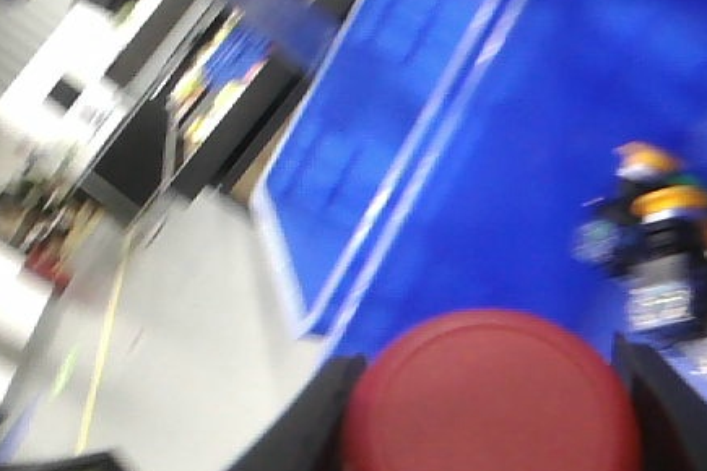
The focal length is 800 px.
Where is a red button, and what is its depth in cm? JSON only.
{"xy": [491, 453], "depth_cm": 9.1}
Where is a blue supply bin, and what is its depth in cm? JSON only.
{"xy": [423, 15], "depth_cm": 94.6}
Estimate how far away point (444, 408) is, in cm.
9.5
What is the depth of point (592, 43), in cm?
51.3
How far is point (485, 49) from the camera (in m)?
0.547
